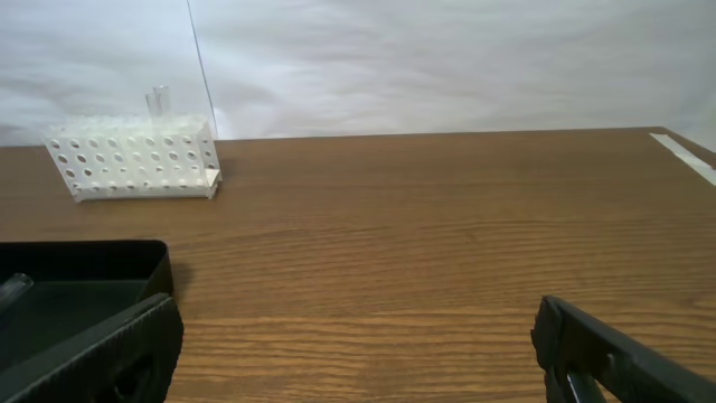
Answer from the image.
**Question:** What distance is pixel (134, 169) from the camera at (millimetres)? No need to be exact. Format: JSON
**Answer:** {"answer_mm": 449}

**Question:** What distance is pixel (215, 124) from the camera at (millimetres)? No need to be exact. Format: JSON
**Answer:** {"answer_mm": 616}

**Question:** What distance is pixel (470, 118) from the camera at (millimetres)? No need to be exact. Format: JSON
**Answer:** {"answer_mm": 629}

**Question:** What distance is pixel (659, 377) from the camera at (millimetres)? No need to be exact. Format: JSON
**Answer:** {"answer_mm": 62}

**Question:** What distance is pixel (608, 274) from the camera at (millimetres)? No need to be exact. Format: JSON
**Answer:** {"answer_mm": 348}

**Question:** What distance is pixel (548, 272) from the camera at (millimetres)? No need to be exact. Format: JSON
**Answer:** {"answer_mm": 352}

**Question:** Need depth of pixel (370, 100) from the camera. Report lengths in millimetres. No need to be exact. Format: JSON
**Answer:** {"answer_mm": 605}

